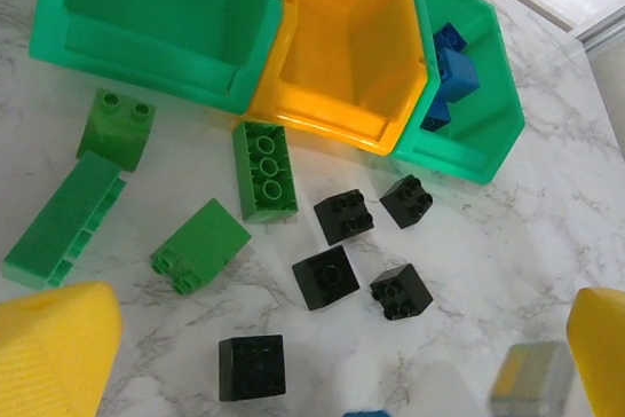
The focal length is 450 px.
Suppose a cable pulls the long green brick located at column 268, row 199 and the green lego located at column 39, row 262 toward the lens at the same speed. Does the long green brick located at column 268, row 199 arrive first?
no
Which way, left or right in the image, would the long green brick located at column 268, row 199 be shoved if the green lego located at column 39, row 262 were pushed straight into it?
right
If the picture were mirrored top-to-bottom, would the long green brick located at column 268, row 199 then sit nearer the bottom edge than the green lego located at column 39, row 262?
yes
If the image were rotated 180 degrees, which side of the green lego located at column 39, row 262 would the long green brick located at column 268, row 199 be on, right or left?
left
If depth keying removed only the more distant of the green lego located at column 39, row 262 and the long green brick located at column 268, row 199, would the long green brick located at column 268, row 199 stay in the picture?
no
